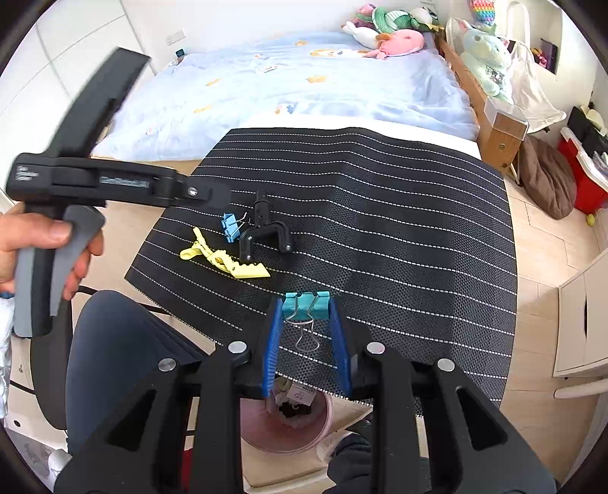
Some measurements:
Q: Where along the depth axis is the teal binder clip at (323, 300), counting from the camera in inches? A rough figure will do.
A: 5 inches
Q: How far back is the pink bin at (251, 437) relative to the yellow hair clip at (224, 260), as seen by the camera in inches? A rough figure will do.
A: 6 inches
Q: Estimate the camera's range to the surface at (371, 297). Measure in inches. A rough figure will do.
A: 7 inches
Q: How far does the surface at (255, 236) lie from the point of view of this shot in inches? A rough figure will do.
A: 9 inches
